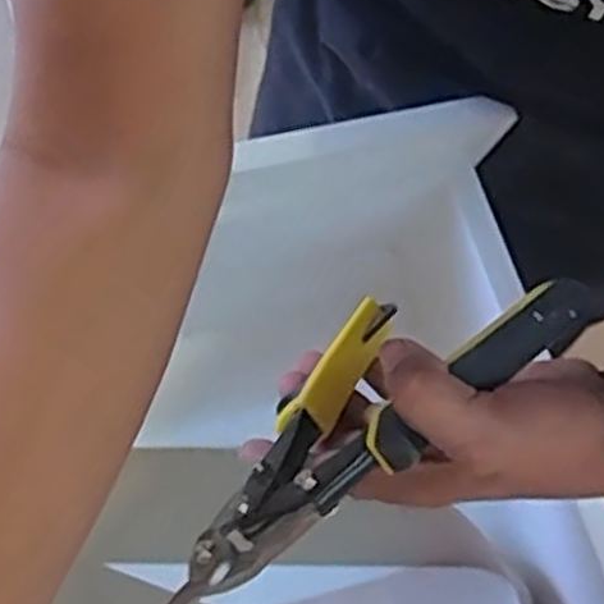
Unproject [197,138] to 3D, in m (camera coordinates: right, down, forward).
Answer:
(-0.037, -0.057, 0.314)

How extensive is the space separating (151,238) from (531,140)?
368 millimetres

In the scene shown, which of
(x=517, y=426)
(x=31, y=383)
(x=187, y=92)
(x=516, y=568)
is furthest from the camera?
(x=516, y=568)

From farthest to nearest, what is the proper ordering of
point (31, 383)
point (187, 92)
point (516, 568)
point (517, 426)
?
point (516, 568)
point (517, 426)
point (31, 383)
point (187, 92)

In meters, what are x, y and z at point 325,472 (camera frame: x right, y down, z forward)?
(0.009, 0.073, 0.392)

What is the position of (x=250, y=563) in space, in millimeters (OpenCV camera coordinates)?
(-22, 108, 377)

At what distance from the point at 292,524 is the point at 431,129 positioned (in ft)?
1.02

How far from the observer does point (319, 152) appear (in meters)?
0.57

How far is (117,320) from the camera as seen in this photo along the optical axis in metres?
0.33

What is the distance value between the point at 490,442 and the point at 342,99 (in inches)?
13.01

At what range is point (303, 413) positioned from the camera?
44.5cm

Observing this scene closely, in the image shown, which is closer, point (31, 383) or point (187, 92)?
point (187, 92)

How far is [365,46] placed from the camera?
0.59 m

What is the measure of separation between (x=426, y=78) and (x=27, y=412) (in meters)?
0.37

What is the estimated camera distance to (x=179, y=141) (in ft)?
1.01

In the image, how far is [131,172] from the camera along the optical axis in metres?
0.31

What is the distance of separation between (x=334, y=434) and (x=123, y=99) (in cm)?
22.8

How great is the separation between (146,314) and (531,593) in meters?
0.39

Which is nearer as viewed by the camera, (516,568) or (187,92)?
(187,92)

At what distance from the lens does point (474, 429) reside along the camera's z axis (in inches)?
14.32

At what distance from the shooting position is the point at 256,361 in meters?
0.65

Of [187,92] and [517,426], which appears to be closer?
[187,92]

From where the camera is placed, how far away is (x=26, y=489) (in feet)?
1.10
